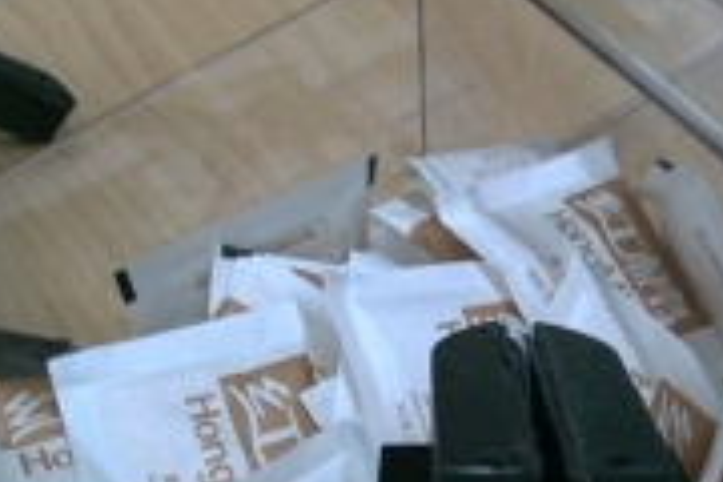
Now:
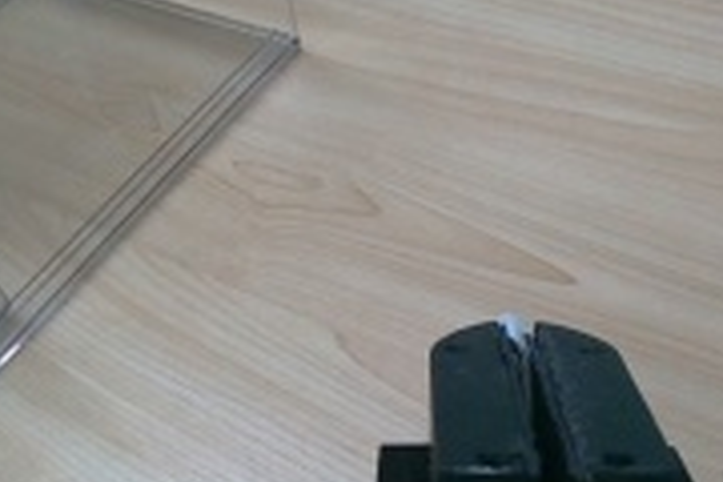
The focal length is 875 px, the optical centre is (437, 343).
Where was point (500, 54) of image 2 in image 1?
out of view
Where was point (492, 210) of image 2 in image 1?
out of view
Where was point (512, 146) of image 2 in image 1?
out of view
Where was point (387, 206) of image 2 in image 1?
out of view
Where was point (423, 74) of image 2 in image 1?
out of view
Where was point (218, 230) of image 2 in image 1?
out of view
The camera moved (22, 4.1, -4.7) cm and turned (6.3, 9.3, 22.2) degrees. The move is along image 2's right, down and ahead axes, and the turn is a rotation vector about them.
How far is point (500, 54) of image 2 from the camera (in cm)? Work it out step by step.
Same point in image 1: out of view, so can't triangulate
Depth by eye ≈ 33.6 cm
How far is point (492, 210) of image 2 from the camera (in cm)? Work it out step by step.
Same point in image 1: out of view, so can't triangulate
Depth by eye ≈ 29.0 cm
